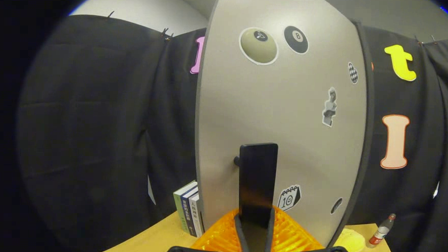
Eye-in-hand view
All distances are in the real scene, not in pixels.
range the spot at <397, 184> to the spot at <378, 203>: 15.1 cm
the spot at <140, 162> minus the spot at <395, 119> depth: 39.8 cm
proximity winner the spot at <259, 148> vs the spot at <397, 184>: the spot at <259, 148>
the spot at <191, 90> z-depth: 81.0 cm
the spot at <378, 203> or the spot at <134, 154> farther away: the spot at <134, 154>
range the spot at <259, 148> to the spot at <140, 162>: 90.8 cm
